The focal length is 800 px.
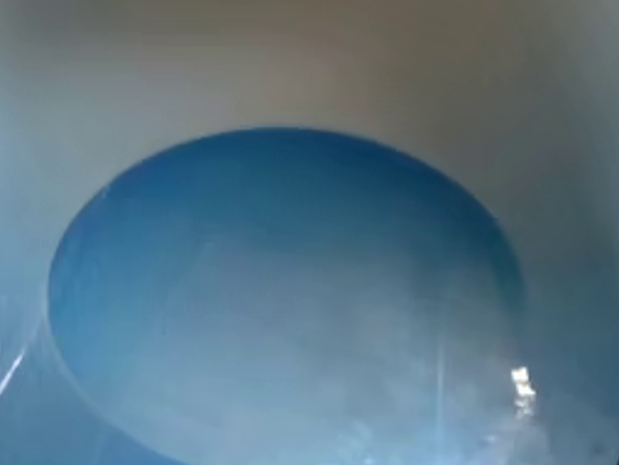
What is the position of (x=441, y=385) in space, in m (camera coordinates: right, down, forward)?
(0.014, 0.016, 0.083)

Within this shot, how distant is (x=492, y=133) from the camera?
71mm

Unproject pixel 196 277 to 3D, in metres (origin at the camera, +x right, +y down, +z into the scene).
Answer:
(-0.011, 0.004, 0.076)

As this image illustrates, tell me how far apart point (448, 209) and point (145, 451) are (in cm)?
4.1

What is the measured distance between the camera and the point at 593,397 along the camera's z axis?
0.086 meters

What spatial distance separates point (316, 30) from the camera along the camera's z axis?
6.6 cm

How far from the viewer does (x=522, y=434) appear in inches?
3.42

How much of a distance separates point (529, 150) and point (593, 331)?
0.072 feet

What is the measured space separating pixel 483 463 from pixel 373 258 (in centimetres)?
2.9

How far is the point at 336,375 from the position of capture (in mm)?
81

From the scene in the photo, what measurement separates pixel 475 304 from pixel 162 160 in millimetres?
34

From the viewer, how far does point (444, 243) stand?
0.249ft

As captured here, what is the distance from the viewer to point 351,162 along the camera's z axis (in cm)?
7.2

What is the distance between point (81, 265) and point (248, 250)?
0.61 inches

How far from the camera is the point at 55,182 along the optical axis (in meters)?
0.070

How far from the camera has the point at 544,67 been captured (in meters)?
0.068

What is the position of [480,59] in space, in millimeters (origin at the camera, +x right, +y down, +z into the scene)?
(15, -15, 68)

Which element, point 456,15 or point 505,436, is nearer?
point 456,15

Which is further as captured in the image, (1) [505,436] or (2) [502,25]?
(1) [505,436]
